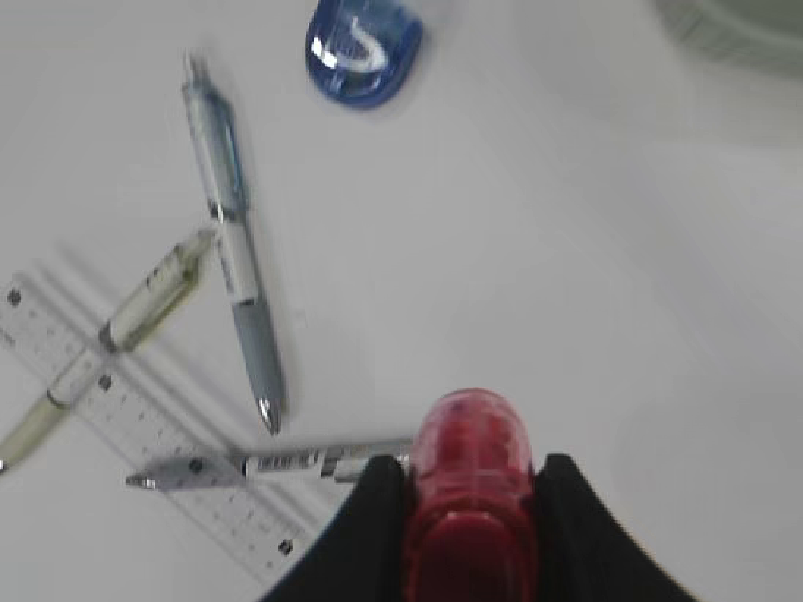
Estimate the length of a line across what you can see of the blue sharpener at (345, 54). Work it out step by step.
Actual size ≈ 4.0 cm
Edge pixels: (305, 54), (416, 54)
Apparent size = 416 − 305 = 111 px
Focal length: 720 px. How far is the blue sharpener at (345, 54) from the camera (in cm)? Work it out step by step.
Distance from the camera = focal length × actual size / apparent size = 720 × 4.0 / 111 = 25.9 cm
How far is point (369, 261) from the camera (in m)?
0.291
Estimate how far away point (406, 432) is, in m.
0.301
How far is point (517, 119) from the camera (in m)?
0.274
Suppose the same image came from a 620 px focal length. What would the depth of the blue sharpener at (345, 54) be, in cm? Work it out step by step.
Distance from the camera = focal length × actual size / apparent size = 620 × 4.0 / 111 = 22.3 cm
